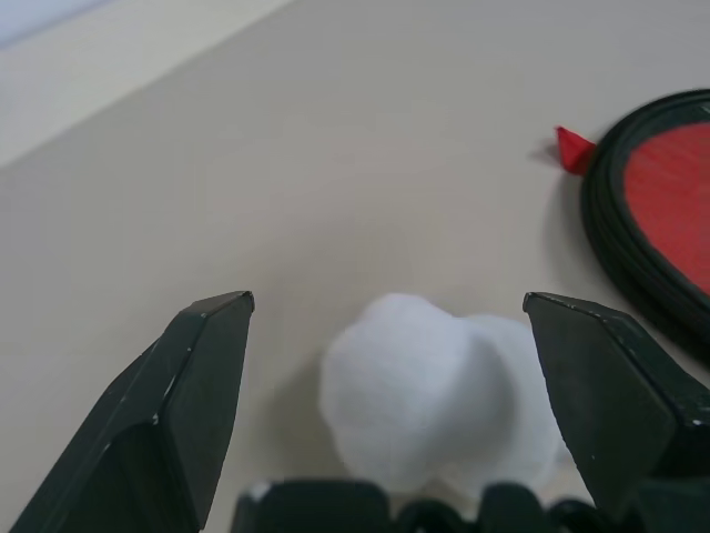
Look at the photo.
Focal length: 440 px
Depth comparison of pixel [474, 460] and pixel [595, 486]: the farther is pixel [474, 460].
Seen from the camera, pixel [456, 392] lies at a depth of 103 mm.
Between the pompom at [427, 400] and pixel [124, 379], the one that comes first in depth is pixel [124, 379].
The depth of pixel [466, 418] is 102 mm.
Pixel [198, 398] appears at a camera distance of 69 mm.
